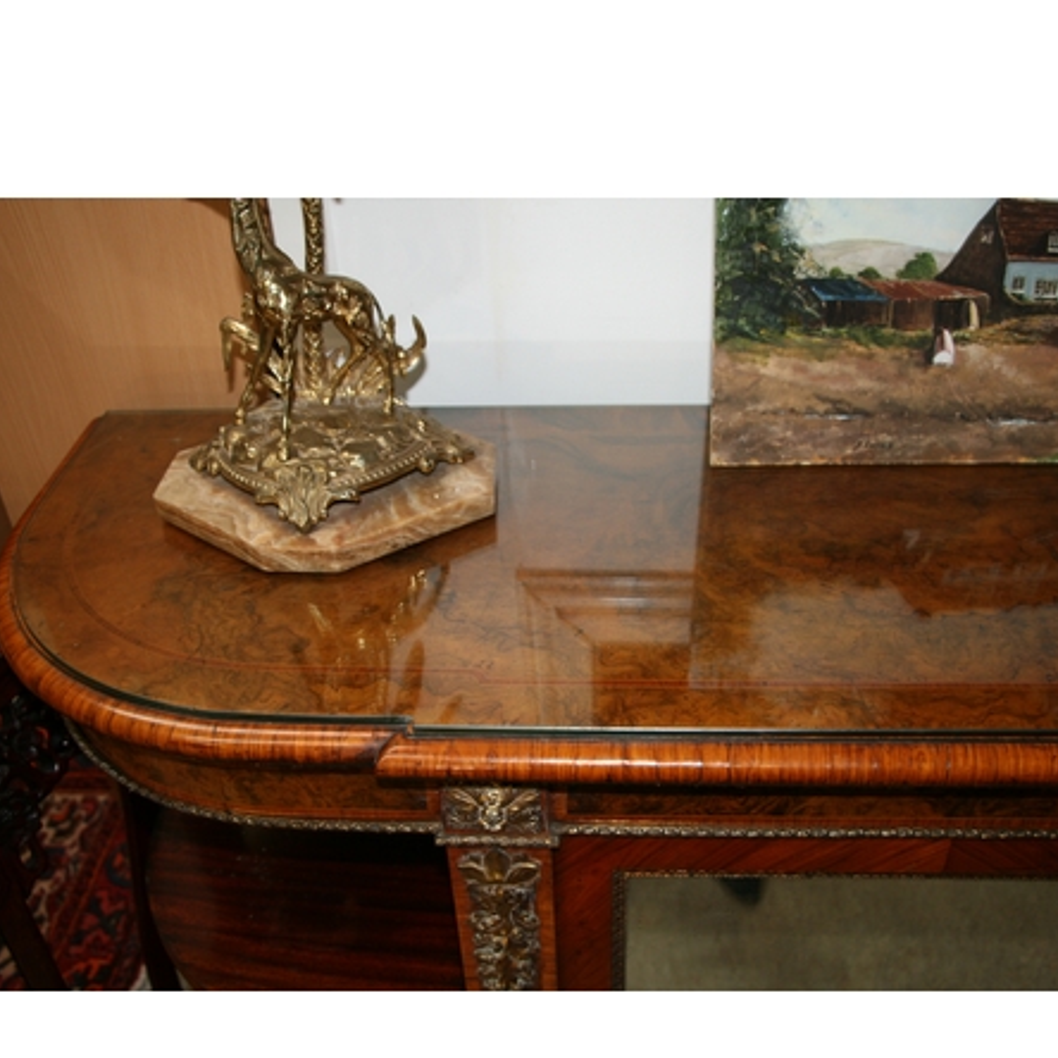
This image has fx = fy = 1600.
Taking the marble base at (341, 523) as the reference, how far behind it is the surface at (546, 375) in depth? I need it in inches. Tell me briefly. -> Around 6.6 inches, I think.
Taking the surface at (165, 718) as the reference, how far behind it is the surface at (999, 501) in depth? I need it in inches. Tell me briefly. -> Around 6.0 inches, I think.
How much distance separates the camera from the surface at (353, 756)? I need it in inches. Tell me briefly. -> Estimated at 36.3 inches.
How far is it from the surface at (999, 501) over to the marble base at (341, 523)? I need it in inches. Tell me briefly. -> Roughly 17.5 inches in a straight line.
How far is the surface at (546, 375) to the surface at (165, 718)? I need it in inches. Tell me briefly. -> 16.9 inches
